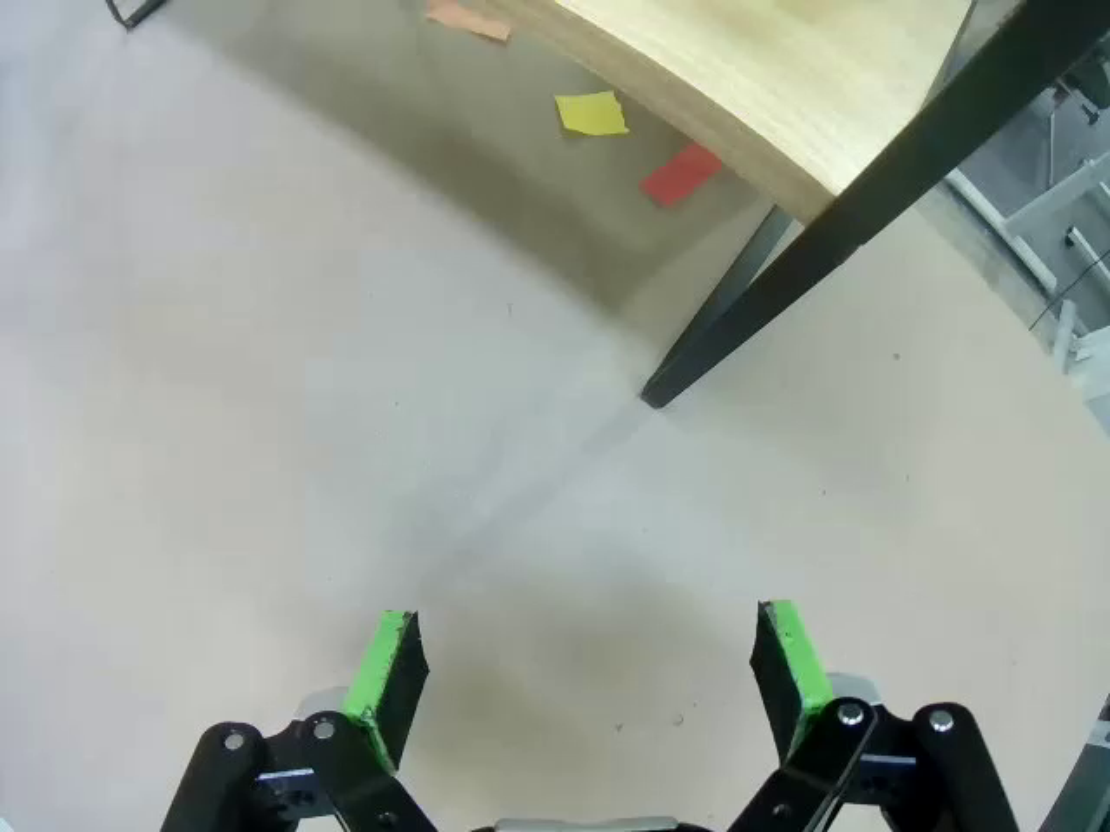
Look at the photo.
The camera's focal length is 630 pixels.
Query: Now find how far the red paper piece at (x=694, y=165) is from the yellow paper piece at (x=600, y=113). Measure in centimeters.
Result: around 5.5 cm
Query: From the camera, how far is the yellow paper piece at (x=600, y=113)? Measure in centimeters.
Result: around 29.1 cm
